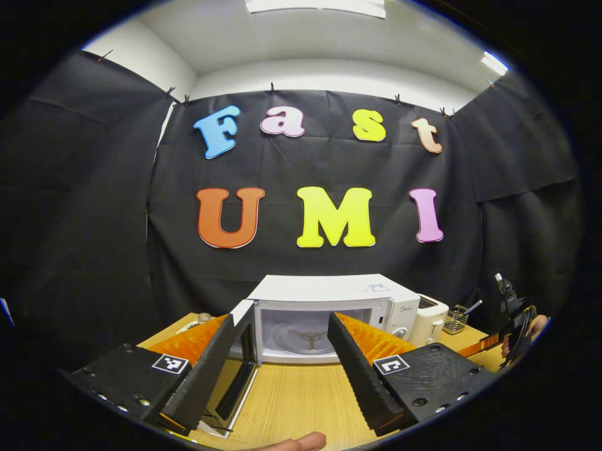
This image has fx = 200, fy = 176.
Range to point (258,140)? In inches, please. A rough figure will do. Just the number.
36
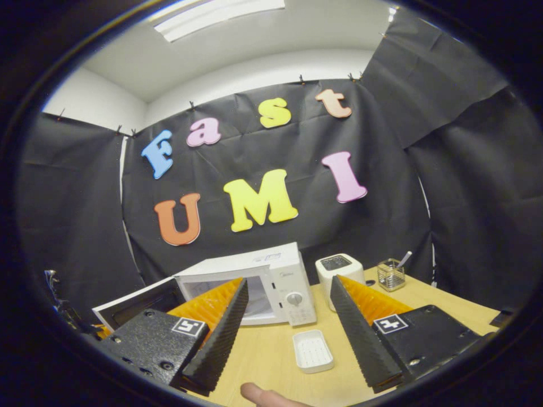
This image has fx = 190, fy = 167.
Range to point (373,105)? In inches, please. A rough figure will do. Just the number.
35
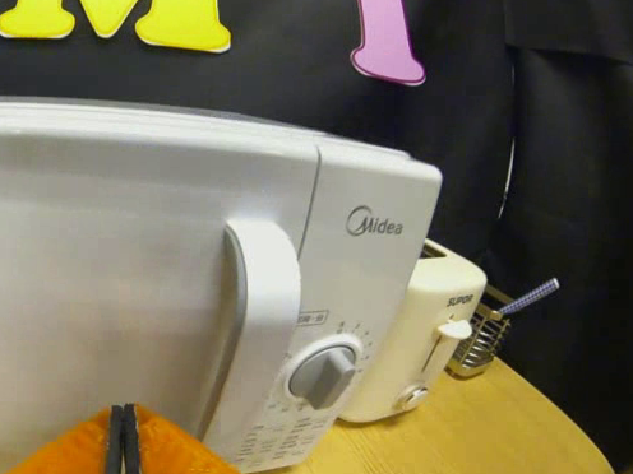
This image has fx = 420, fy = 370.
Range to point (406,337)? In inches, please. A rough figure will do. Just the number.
12
